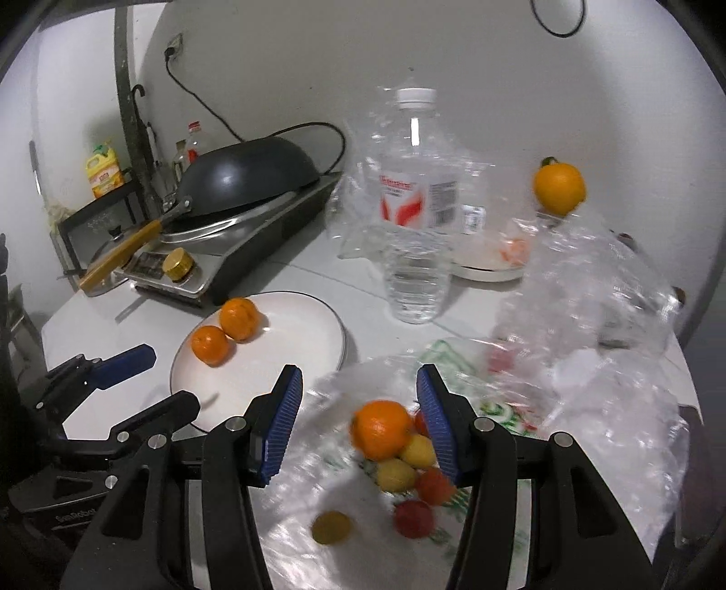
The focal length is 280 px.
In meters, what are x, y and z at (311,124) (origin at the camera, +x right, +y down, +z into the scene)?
(-0.108, -0.387, 0.536)

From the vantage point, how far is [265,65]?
1.542 feet

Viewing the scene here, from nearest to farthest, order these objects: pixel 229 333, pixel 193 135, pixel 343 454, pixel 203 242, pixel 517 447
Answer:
pixel 517 447
pixel 343 454
pixel 229 333
pixel 203 242
pixel 193 135

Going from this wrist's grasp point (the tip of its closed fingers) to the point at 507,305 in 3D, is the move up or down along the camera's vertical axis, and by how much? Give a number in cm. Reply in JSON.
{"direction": "up", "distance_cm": 2.9}

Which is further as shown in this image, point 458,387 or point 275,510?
point 458,387

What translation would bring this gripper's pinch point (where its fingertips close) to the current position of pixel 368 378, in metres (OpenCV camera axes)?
(0.006, 0.023, 0.070)

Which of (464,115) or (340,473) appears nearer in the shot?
(340,473)

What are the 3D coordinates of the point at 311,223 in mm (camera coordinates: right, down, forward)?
(-95, -145, 542)

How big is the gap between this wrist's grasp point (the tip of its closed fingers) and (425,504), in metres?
0.10

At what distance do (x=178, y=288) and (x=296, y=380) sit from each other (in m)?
0.27

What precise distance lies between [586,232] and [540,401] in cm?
12.9

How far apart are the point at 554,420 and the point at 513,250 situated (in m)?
0.20

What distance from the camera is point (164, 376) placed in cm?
25.4

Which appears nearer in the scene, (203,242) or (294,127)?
(203,242)

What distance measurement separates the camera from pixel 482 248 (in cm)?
29.8

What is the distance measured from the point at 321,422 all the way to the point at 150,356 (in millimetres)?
132

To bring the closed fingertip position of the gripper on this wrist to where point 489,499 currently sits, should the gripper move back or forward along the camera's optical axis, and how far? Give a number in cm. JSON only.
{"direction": "back", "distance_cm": 8.2}

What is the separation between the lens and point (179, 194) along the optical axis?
1.323 ft

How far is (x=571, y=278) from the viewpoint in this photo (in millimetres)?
158

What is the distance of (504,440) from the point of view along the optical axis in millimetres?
67

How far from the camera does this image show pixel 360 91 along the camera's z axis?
0.46m

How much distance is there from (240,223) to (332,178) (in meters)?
0.26

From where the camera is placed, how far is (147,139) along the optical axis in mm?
693

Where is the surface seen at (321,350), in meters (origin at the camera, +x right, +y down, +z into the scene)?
(-0.035, 0.050, 0.255)

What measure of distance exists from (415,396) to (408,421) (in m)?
0.04

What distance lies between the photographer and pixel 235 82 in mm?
519

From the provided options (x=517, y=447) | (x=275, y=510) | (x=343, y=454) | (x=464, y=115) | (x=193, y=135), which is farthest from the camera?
(x=193, y=135)
